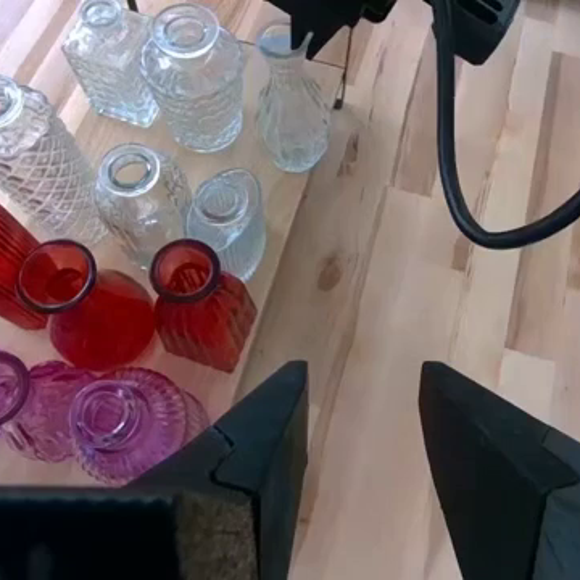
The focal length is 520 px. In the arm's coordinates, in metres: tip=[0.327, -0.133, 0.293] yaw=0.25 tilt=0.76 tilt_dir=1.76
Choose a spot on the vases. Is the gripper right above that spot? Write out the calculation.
Vases: pixel (111, 306)
Where the gripper would land: (315, 481)
Offset right in the image: about -0.131 m
Offset up in the image: about 0.094 m
Image right, in the arm's axes = (cos(yaw), sin(yaw)) = (cos(0.25), sin(0.25)) = (0.969, 0.247)
Image up, in the arm's axes = (-sin(yaw), cos(yaw)) = (-0.247, 0.969)
Move = offset right * image right + offset up * image up = -0.131 * (0.969, 0.247) + 0.094 * (-0.247, 0.969) = (-0.150, 0.059) m
New position = tip + move = (0.327, -0.133) + (-0.150, 0.059) = (0.177, -0.074) m
Distance to move = sqrt((-0.150)^2 + 0.059^2) = 0.161 m
Lined up (within 0.02 m)? 0.161 >= 0.02, so no
